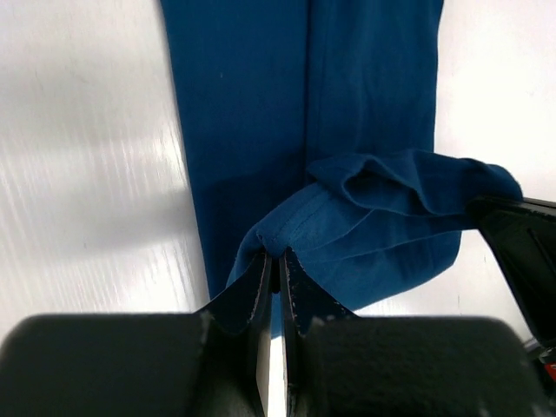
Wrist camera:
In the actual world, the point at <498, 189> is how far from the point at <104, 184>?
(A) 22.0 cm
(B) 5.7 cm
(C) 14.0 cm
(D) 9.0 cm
(A)
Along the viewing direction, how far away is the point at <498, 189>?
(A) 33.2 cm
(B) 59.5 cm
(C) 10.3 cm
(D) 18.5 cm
(D)
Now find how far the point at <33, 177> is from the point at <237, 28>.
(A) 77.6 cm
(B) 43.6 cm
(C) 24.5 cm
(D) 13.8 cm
(D)
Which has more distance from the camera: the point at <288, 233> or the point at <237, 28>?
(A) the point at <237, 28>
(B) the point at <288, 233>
(A)
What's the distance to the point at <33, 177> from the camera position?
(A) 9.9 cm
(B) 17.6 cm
(B)
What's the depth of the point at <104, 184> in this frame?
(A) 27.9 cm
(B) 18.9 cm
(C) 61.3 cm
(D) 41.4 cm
(B)
